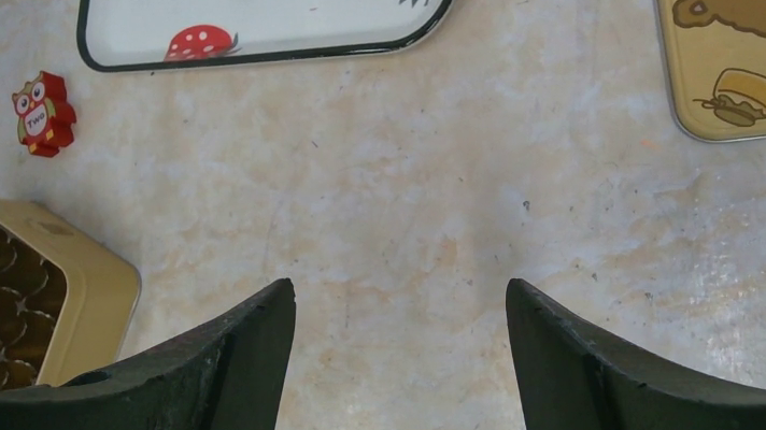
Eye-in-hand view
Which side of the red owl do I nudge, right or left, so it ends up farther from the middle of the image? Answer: Right.
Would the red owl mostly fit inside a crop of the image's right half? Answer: No.
